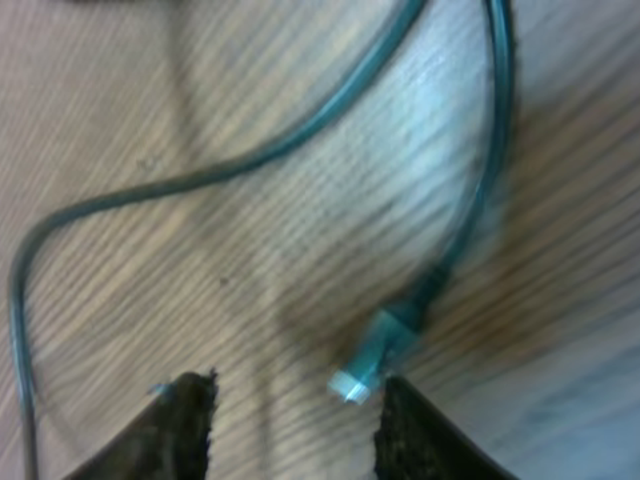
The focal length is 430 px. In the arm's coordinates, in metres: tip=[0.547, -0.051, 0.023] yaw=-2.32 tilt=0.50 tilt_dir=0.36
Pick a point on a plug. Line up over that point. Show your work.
Plug: at (366, 367)
Going straight down, the gripper lands at: (342, 348)
Error right in the image ≈ 0.007 m
Error up in the image ≈ -0.003 m
Image right, in the arm's axes = (cos(yaw), sin(yaw)) = (cos(-2.32), sin(-2.32)) = (-0.681, -0.732)
Image up, in the arm's axes = (-sin(yaw), cos(yaw)) = (0.732, -0.681)
Move = error right * image right + error up * image up = 0.007 * (-0.681, -0.732) + (-0.003) * (0.732, -0.681) = (-0.007, -0.003) m
New position = tip + move = (0.547, -0.051) + (-0.007, -0.003) = (0.540, -0.054) m
Length of the move = sqrt((-0.007)^2 + (-0.003)^2) = 0.008 m
Lined up to begin with (within 0.02 m)? 0.008 < 0.02, so yes
